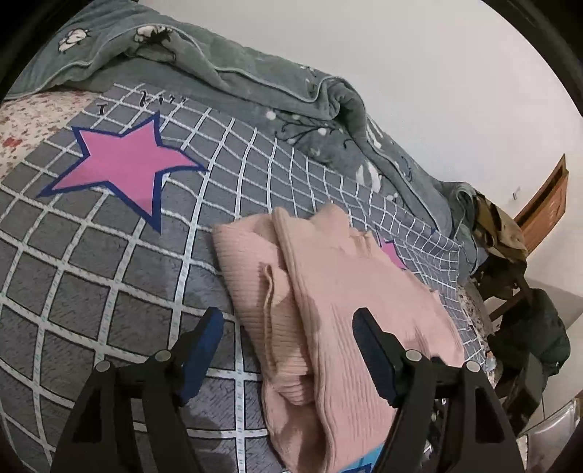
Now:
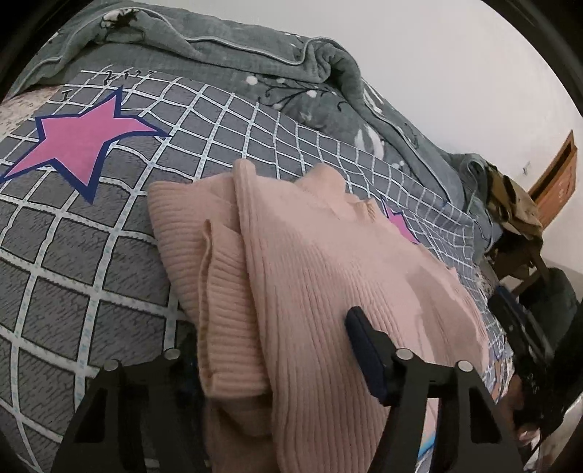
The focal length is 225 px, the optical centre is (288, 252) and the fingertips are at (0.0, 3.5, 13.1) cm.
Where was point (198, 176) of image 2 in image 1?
[237, 212]
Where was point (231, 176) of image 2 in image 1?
[269, 219]
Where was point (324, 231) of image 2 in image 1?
[336, 265]
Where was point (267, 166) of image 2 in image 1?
[286, 203]
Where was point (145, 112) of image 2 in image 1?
[185, 145]
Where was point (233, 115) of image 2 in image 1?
[256, 151]
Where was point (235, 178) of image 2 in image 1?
[276, 224]
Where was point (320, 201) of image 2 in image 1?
[331, 238]
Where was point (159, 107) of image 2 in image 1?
[196, 141]
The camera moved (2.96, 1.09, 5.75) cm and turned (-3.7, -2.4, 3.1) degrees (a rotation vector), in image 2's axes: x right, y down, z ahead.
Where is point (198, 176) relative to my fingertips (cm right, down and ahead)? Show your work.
Match in image 1: (237, 212)
Lens distortion: too large to triangulate
Depth ≈ 17.3 cm
Right of the camera ≈ -7.6 cm
Down from the camera ≈ -6.5 cm
Offset = (right, down, depth) − fingertips = (-7.6, -6.5, 17.3) − (0.0, 3.5, 13.1) = (-7.6, -10.0, 4.2) cm
Between the fingers? no
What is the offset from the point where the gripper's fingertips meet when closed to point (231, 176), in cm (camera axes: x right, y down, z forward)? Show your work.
Match in image 1: (269, 219)
Lens distortion: too large to triangulate
Depth ≈ 14.5 cm
Right of the camera ≈ -3.9 cm
Down from the camera ≈ -5.3 cm
Offset = (right, down, depth) − fingertips = (-3.9, -5.3, 14.5) − (0.0, 3.5, 13.1) = (-3.9, -8.8, 1.4) cm
Between the fingers? no
